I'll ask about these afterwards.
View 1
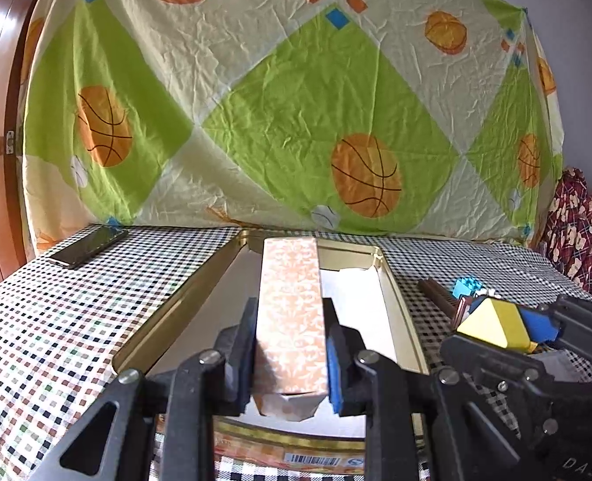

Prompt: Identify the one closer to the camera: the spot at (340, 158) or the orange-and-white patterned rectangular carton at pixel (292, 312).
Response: orange-and-white patterned rectangular carton at pixel (292, 312)

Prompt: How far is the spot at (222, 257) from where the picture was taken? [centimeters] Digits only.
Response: 30.9

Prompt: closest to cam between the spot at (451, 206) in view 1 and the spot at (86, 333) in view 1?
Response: spot at (86, 333) in view 1

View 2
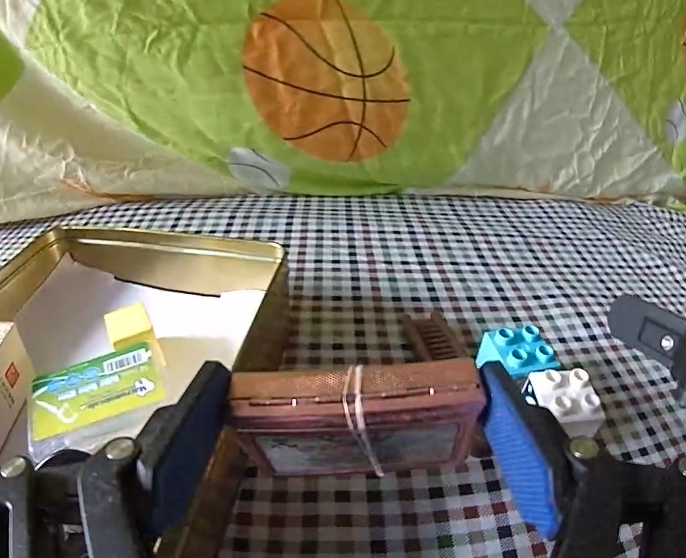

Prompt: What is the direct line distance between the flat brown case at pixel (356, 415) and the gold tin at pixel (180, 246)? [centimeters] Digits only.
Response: 19.2

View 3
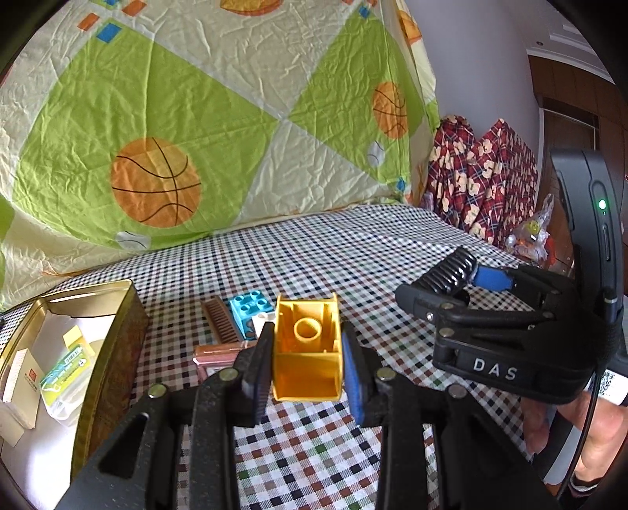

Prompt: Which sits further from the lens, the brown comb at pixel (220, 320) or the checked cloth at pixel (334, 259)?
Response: checked cloth

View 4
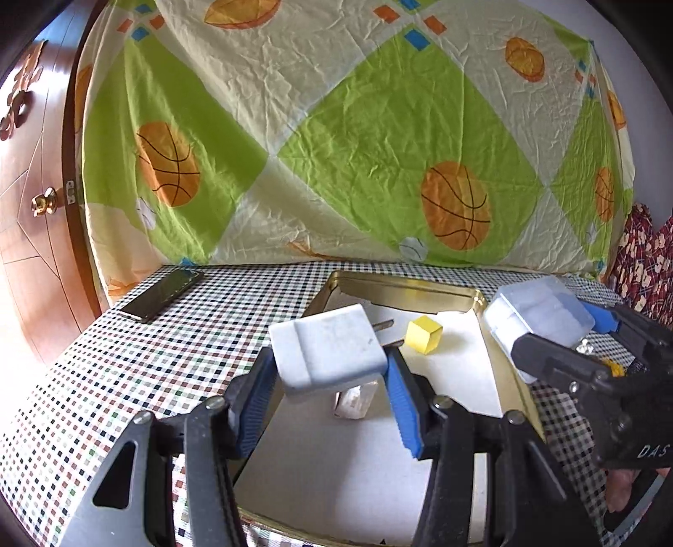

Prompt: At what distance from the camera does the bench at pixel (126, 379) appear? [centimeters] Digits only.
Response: 19.5

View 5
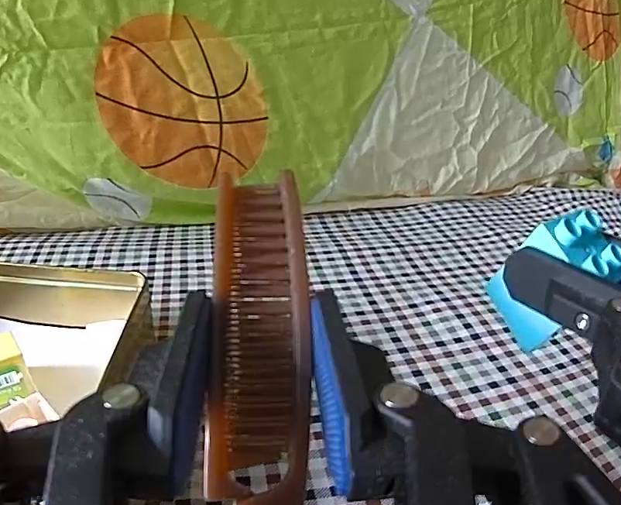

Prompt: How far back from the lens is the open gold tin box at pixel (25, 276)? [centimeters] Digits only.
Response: 27.1

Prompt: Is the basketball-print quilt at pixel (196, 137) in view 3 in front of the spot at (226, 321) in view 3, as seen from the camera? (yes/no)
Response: No.

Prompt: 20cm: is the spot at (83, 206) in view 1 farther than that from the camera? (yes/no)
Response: Yes.

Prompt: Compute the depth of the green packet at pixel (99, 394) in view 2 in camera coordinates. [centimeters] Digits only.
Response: 15.4

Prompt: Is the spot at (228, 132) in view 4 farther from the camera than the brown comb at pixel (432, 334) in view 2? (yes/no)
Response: Yes.

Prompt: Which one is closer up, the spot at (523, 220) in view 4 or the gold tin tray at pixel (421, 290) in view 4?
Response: gold tin tray at pixel (421, 290) in view 4

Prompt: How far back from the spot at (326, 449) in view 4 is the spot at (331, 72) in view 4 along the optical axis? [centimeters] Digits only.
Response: 13.8

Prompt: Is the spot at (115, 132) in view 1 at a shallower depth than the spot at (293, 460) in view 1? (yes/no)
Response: No.

